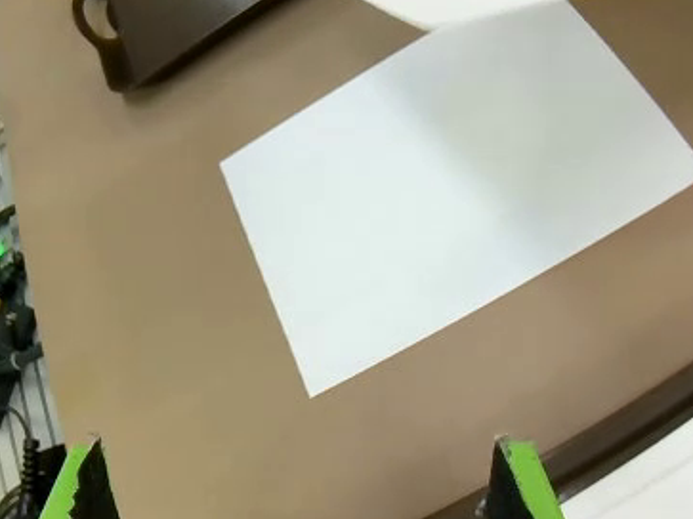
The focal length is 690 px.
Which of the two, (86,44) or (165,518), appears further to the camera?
(86,44)

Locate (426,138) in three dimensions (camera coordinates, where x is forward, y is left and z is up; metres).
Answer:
(0.476, -0.057, 0.085)

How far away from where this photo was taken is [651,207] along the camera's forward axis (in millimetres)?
401

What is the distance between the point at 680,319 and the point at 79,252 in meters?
0.468

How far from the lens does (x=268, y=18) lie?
57.5 centimetres

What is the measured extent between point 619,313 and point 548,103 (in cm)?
15.3

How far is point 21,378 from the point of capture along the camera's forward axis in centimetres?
71.7

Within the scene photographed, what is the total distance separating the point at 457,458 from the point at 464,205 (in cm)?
16.3

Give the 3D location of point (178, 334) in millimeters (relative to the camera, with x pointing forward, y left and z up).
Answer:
(495, 123, -56)

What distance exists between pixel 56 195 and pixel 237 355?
0.264 metres

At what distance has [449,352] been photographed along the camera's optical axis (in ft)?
1.372

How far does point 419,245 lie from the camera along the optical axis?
17.72 inches

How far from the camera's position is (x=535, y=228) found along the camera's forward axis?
425 millimetres

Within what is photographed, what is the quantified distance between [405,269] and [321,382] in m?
0.091

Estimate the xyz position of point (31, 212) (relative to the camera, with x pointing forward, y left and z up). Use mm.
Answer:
(605, 298, 44)

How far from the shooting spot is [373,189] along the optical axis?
1.566 feet

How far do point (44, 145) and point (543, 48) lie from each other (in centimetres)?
47.2

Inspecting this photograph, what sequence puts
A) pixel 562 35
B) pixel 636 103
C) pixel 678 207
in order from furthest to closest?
pixel 562 35 → pixel 636 103 → pixel 678 207

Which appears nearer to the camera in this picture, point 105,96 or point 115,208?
point 115,208

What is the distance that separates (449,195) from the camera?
45.4 cm

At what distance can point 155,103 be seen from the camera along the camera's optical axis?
591 mm

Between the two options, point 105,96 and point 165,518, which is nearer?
point 165,518

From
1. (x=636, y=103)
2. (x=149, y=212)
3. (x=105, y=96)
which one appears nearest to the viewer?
(x=636, y=103)
